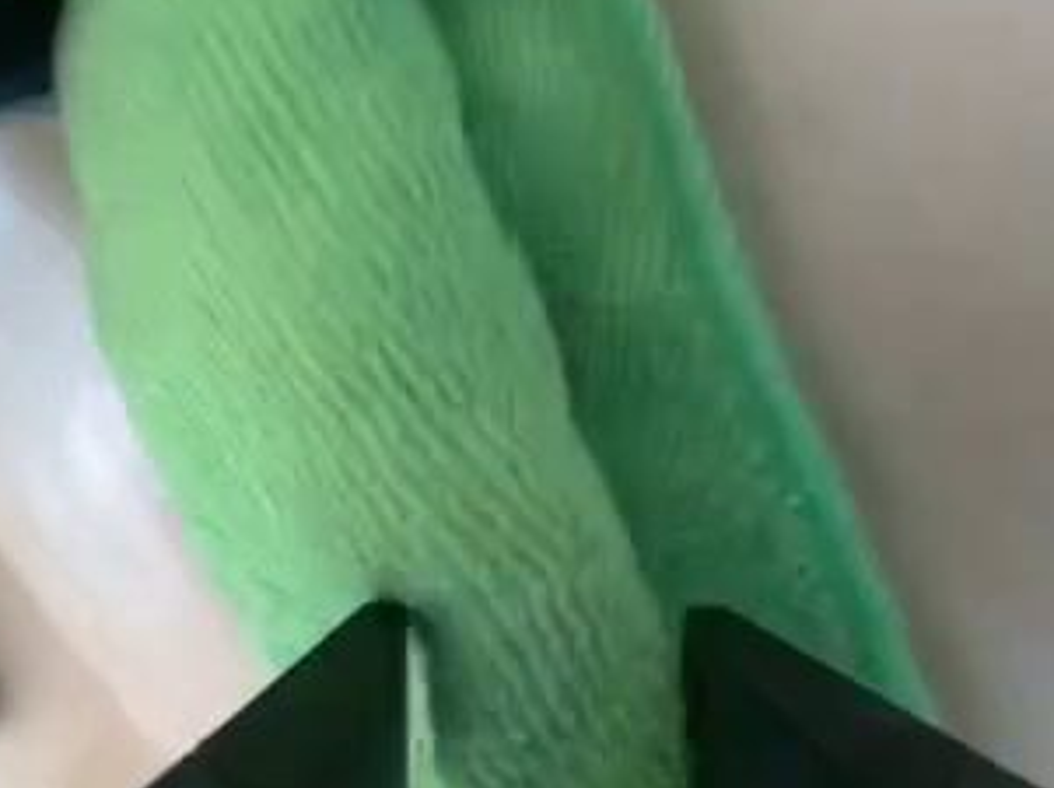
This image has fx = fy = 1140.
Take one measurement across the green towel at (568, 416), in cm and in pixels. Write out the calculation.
True size ≈ 6.2 cm
Endpoints: (211, 561), (770, 336)
Size in pixels = √((770 − 211)² + (561 − 336)²) = 603 px
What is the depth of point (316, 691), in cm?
8.3
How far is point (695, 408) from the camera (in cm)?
11.0
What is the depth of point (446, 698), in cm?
10.4
